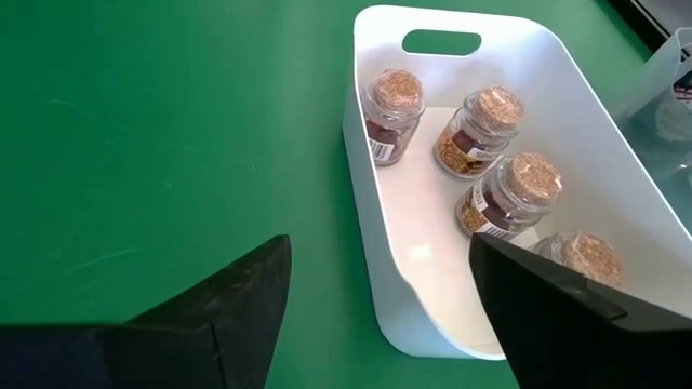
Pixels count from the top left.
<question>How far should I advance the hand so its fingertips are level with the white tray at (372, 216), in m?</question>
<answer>0.070 m</answer>
